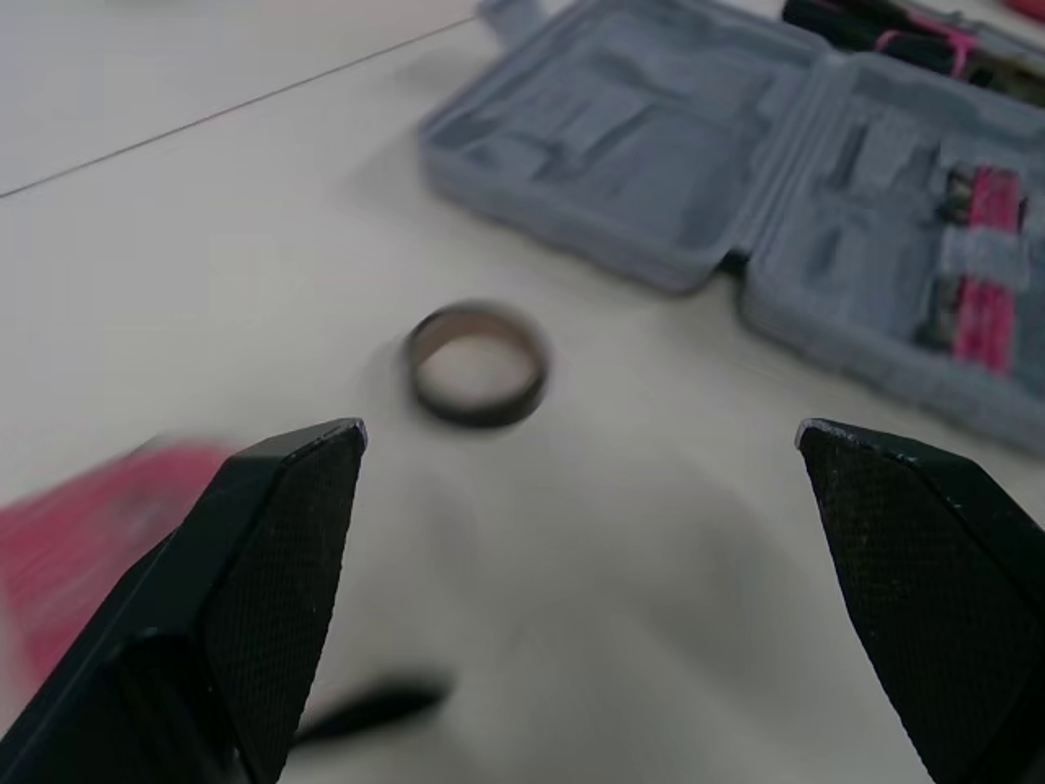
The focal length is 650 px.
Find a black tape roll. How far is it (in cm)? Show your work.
Pixel: (466, 319)
Endpoints: (407, 365), (547, 365)
Size in the image = 547 - 407 = 140 px
Physical size ≈ 4.2 cm
Depth = focal length · physical size / size in the image = 650 · 4.2 / 140 = 19.5 cm
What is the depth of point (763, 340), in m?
0.212
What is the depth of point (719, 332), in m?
0.212
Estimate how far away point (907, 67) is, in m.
0.314
